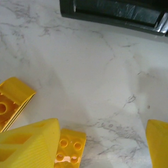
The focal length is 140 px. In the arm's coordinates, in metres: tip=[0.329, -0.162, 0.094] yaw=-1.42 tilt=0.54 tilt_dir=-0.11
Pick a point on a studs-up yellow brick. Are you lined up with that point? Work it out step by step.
Studs-up yellow brick: at (70, 150)
Going straight down, the gripper lands at: (93, 106)
Error right in the picture ≈ -0.027 m
Error up in the picture ≈ -0.046 m
Picture right, in the arm's axes = (cos(yaw), sin(yaw)) = (cos(-1.42), sin(-1.42)) = (0.150, -0.989)
Picture up, in the arm's axes = (-sin(yaw), cos(yaw)) = (0.989, 0.150)
Move = error right × picture right + error up × picture up = -0.027 × (0.150, -0.989) + (-0.046) × (0.989, 0.150) = (-0.050, 0.020) m
New position = tip + move = (0.329, -0.162) + (-0.050, 0.020) = (0.279, -0.142) m
Length of the move = √((-0.050)² + 0.020²) = 0.054 m
Lined up (within 0.02 m)? 0.054 ≥ 0.02, so no
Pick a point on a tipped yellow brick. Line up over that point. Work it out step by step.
Tipped yellow brick: at (9, 103)
Going straight down, the gripper lands at: (93, 106)
Error right in the picture ≈ -0.092 m
Error up in the picture ≈ 0.007 m
Picture right, in the arm's axes = (cos(yaw), sin(yaw)) = (cos(-1.42), sin(-1.42)) = (0.150, -0.989)
Picture up, in the arm's axes = (-sin(yaw), cos(yaw)) = (0.989, 0.150)
Move = error right × picture right + error up × picture up = -0.092 × (0.150, -0.989) + 0.007 × (0.989, 0.150) = (-0.007, 0.092) m
New position = tip + move = (0.329, -0.162) + (-0.007, 0.092) = (0.322, -0.070) m
Length of the move = √((-0.007)² + 0.092²) = 0.092 m
Lined up already (within 0.02 m)? 0.092 ≥ 0.02, so no
